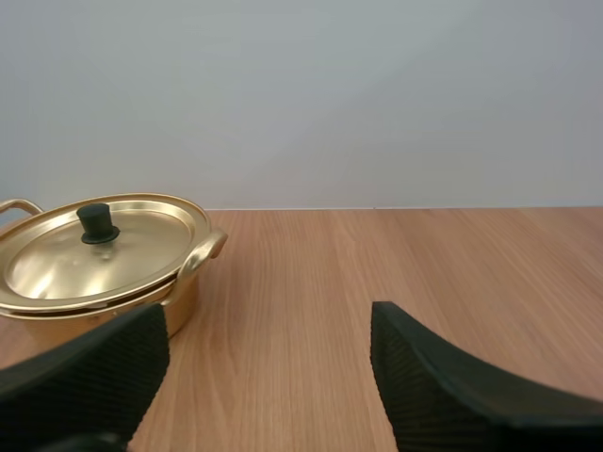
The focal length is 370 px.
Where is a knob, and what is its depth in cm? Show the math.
Location: (97, 223)
Opposite edges: (94, 203), (101, 243)
Apparent span = √((101 − 94)² + (243 − 203)²) = 41 px
True span ≈ 3.3 cm
Distance = focal length × true span ÷ apparent span = 370 × 3.3 ÷ 41 = 29.8 cm
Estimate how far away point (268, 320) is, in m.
0.329
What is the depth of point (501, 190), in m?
0.503
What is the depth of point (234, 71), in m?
0.424
